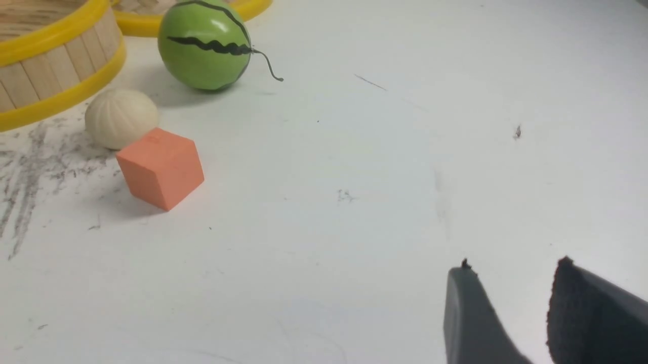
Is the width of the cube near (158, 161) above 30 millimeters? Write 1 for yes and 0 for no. 1
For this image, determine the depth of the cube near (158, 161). Approximately 11.2 inches.
